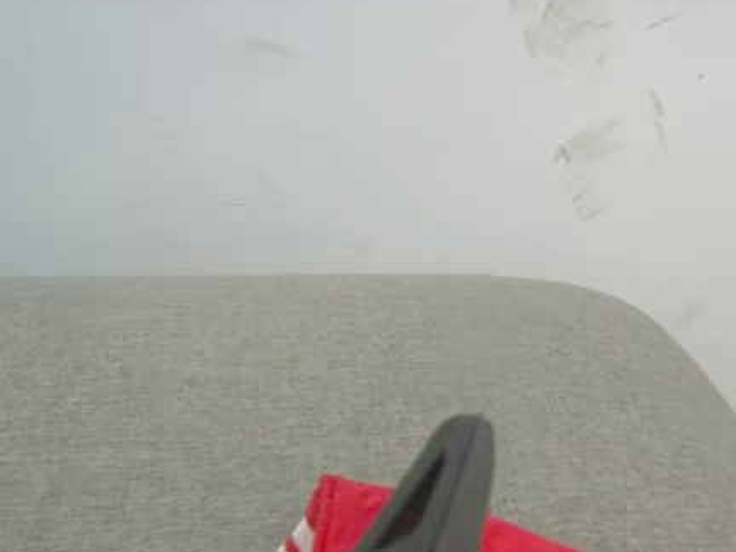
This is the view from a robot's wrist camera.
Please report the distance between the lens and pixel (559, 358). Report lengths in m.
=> 0.379
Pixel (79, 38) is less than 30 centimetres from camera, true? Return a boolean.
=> false
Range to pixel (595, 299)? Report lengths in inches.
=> 17.8
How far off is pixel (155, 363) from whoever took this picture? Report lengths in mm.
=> 357
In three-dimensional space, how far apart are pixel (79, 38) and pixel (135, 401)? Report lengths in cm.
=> 27.9
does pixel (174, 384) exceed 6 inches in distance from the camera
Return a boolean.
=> true
